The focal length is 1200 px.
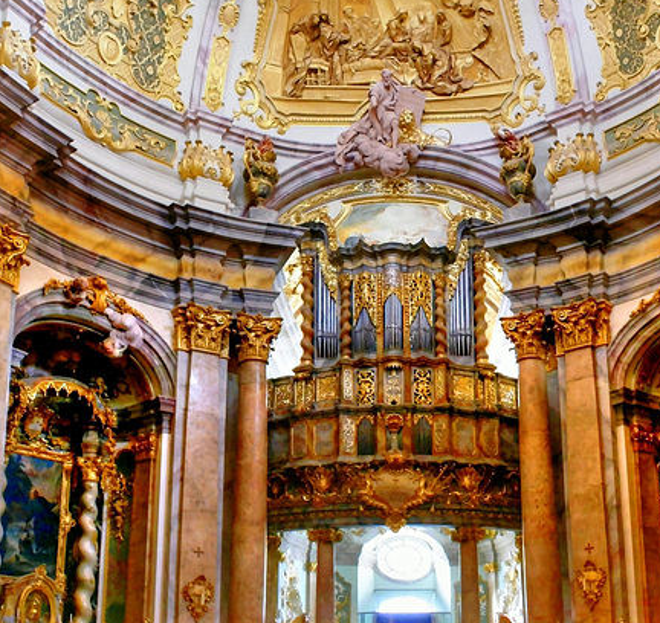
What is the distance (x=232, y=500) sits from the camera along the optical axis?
57.6 ft

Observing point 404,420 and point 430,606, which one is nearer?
point 404,420

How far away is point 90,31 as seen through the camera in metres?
17.9

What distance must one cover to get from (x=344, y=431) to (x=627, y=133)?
638 cm

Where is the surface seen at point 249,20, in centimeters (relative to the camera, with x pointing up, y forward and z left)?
(485, 1985, 134)

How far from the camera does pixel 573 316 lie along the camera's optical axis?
17.2m

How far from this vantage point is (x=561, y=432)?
1730 cm

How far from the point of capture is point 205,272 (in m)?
18.0

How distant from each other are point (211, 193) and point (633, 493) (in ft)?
25.4

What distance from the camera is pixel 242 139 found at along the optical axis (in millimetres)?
19334

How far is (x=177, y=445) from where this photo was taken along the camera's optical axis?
17139 millimetres

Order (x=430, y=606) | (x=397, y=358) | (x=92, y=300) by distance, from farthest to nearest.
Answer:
(x=430, y=606) > (x=397, y=358) > (x=92, y=300)

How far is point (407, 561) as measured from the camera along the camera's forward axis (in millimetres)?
30117

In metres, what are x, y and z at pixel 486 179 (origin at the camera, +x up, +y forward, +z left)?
(2.14, 19.20, -2.53)

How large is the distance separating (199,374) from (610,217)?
6.41m

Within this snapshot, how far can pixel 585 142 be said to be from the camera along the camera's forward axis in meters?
18.1

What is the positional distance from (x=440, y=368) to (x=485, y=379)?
78 centimetres

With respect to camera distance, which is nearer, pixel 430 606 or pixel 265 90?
pixel 265 90

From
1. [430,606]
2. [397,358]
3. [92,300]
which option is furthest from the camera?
[430,606]

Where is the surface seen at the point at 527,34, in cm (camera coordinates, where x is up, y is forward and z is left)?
(457, 1942, -326)

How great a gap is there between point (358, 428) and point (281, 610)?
26.7 ft

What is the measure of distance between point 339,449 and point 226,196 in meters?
4.36
